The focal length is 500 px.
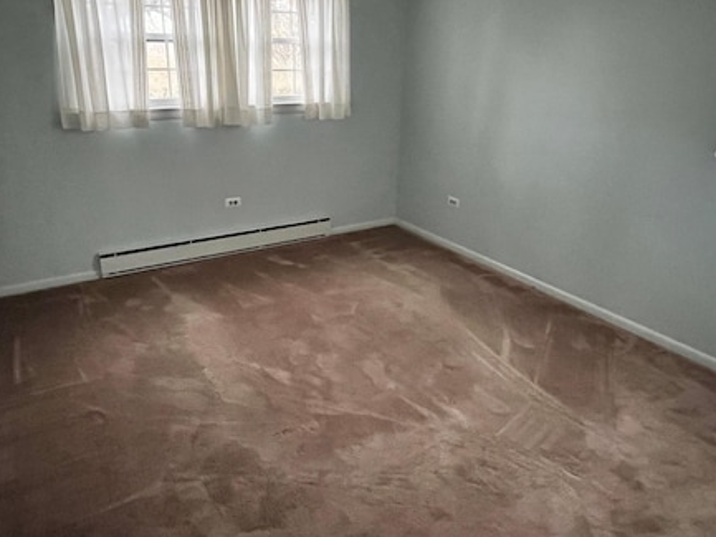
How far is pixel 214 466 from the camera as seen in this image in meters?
2.12

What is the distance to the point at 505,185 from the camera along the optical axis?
3941mm

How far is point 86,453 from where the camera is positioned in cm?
215

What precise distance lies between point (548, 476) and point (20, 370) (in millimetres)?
2632

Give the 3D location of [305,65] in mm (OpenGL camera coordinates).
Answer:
(-442, 1686, -3979)

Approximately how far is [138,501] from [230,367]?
35.3 inches

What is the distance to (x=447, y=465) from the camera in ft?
7.19

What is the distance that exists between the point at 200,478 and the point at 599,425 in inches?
71.0

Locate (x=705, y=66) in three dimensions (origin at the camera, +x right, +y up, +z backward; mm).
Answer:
(1838, 1079, -2664)

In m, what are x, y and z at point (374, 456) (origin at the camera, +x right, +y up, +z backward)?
(0.06, -0.79, -2.21)

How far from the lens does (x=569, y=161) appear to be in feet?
11.3

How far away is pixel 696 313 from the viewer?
2993mm

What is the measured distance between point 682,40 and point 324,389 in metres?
2.69

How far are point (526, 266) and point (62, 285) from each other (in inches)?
137

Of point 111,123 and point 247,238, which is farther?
point 247,238

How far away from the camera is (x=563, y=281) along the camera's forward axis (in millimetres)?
3687

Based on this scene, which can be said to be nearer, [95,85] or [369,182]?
[95,85]

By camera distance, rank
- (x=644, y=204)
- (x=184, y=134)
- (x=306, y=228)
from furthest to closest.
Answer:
(x=306, y=228), (x=184, y=134), (x=644, y=204)

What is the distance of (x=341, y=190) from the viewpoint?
4.67 metres

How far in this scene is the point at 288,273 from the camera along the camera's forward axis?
3.94 meters

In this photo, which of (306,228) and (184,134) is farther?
(306,228)

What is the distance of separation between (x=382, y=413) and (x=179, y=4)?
2995 mm

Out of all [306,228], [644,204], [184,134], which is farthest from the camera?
[306,228]
